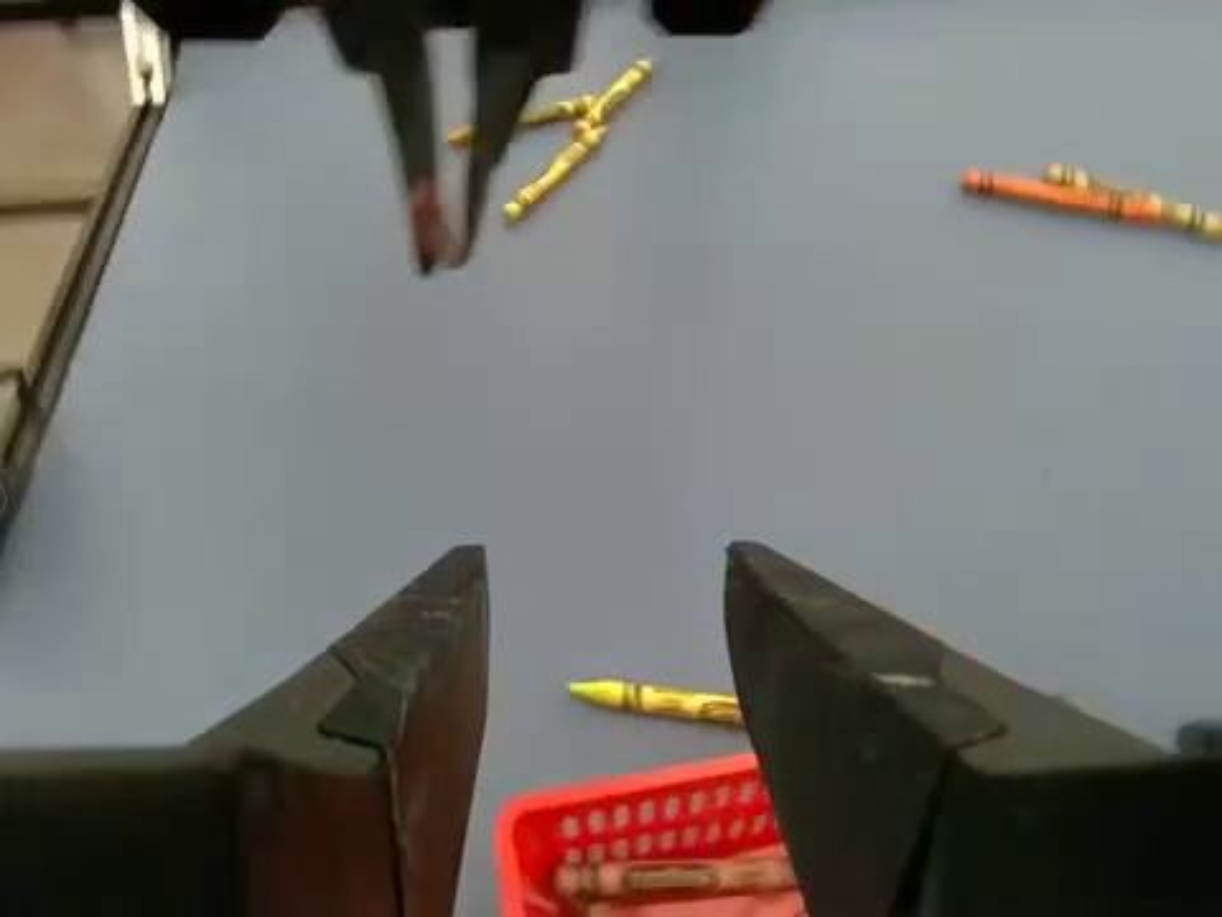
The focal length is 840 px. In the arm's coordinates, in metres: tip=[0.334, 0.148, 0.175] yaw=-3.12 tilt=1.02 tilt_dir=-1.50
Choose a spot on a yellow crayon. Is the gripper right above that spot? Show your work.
Yellow crayon: pixel (691, 704)
Going straight down, the gripper lands at: (607, 868)
Error right in the image ≈ 0.030 m
Error up in the image ≈ 0.052 m
Image right, in the arm's axes = (cos(yaw), sin(yaw)) = (cos(-3.12), sin(-3.12)) = (-1.000, -0.022)
Image up, in the arm's axes = (-sin(yaw), cos(yaw)) = (0.022, -1.000)
Move = error right · image right + error up · image up = 0.030 · (-1.000, -0.022) + 0.052 · (0.022, -1.000) = (-0.029, -0.053) m
Goal = tip + move = (0.334, 0.148) + (-0.029, -0.053) = (0.305, 0.095) m
Length of the move = √((-0.029)² + (-0.053)²) = 0.060 m
Lined up (within 0.02 m)? 0.060 ≥ 0.02, so no
